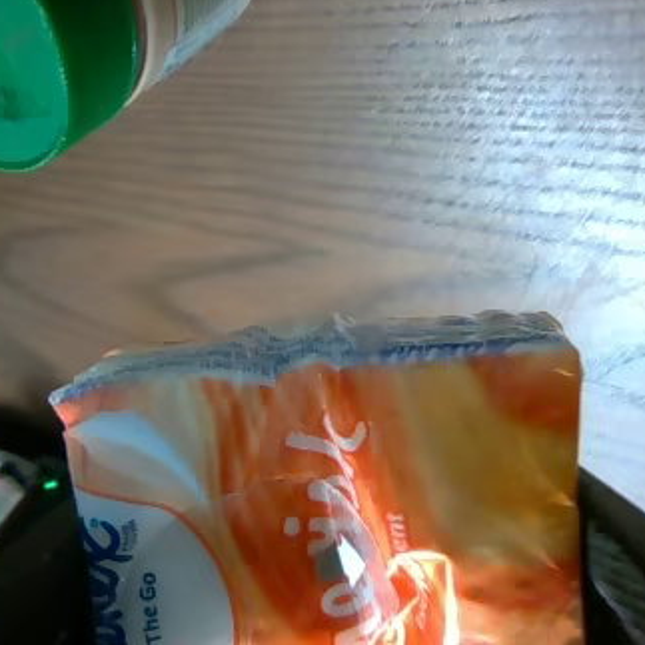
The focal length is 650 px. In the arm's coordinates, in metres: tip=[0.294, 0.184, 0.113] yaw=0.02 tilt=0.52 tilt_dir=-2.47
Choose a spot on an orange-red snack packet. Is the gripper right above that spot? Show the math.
Orange-red snack packet: pixel (326, 466)
Going straight down, the gripper lands at: (506, 134)
Offset right in the image ≈ 0.003 m
Offset up in the image ≈ 0.022 m (as if seen from straight overhead; perspective puts the point's pixel below the landing spot)
Image right, in the arm's axes = (cos(yaw), sin(yaw)) = (cos(0.02), sin(0.02)) = (1.000, 0.020)
Image up, in the arm's axes = (-sin(yaw), cos(yaw)) = (-0.020, 1.000)
Move = offset right × image right + offset up × image up = 0.003 × (1.000, 0.020) + 0.022 × (-0.020, 1.000) = (0.003, 0.022) m
Target = tip + move = (0.294, 0.184) + (0.003, 0.022) = (0.297, 0.206) m
Distance to move = √(0.003² + 0.022²) = 0.022 m
Lined up (within 0.02 m)? 0.022 ≥ 0.02, so no
